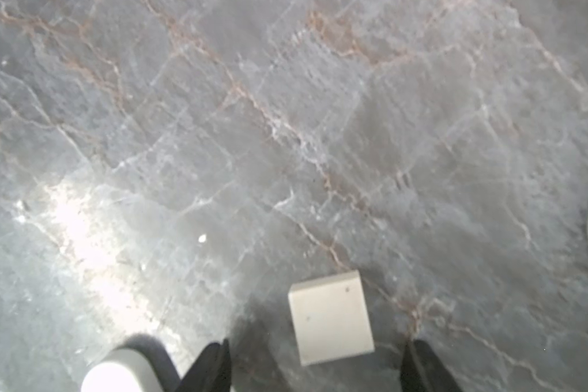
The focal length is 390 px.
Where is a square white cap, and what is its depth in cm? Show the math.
Position in the image: (324, 301)
Endpoints: (293, 325), (366, 310)
Apparent size = sqrt((366 - 293)^2 + (325 - 310)^2) = 75 px
Real size: about 1.8 cm
Distance from the camera = focal length * real size / apparent size = 390 * 1.8 / 75 = 9.4 cm
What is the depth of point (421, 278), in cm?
9.7
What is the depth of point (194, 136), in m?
0.101
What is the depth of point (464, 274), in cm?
9.6
